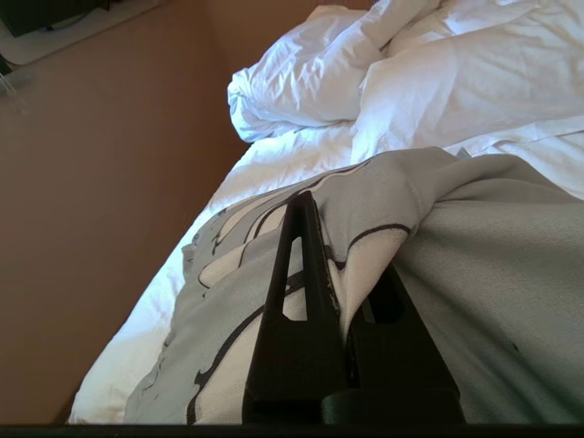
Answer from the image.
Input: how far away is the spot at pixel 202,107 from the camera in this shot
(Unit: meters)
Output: Its depth is about 2.398 m.
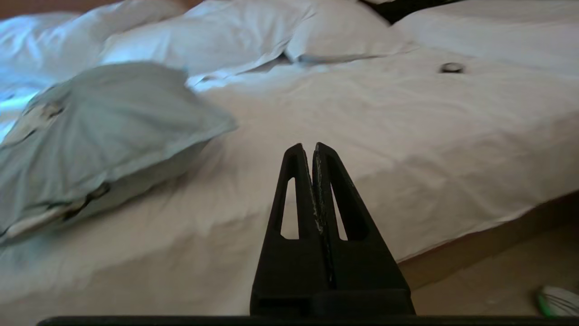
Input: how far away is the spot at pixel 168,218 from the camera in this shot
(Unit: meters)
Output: Its depth is about 0.432 m.
